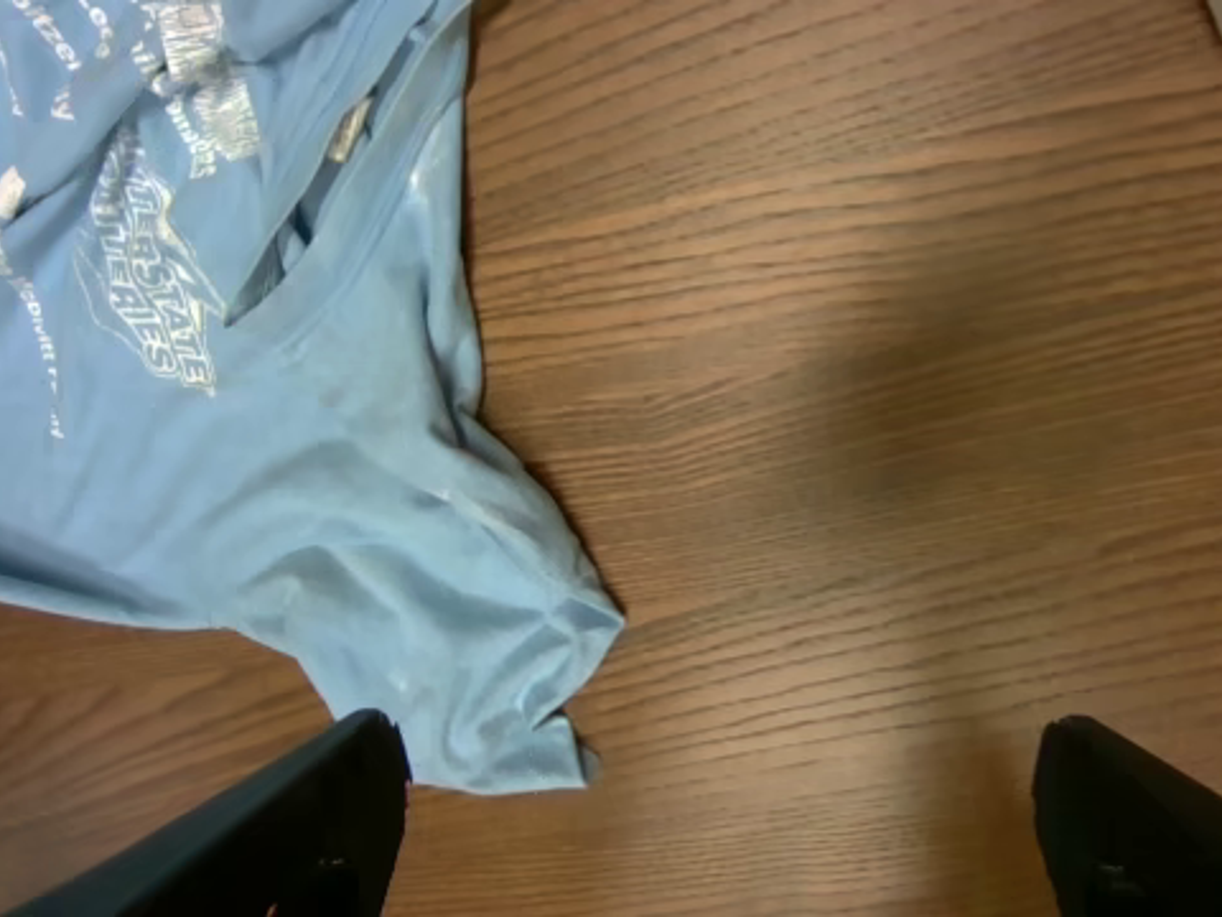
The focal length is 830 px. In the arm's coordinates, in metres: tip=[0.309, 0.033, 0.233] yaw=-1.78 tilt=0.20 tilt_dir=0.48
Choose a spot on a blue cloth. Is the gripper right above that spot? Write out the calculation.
Blue cloth: at (207, 459)
Going straight down, the gripper lands at: (802, 380)
Gap right in the image ~ -0.271 m
Gap up in the image ~ -0.044 m
Image right, in the arm's axes = (cos(yaw), sin(yaw)) = (cos(-1.78), sin(-1.78)) = (-0.208, -0.978)
Image up, in the arm's axes = (-sin(yaw), cos(yaw)) = (0.978, -0.208)
Move = gap right * image right + gap up * image up = -0.271 * (-0.208, -0.978) + (-0.044) * (0.978, -0.208) = (0.013, 0.274) m
Goal = tip + move = (0.309, 0.033) + (0.013, 0.274) = (0.322, 0.307) m
Length of the move = sqrt(0.013**2 + 0.274**2) = 0.274 m
Lined up (within 0.02 m)? 0.274 >= 0.02, so no
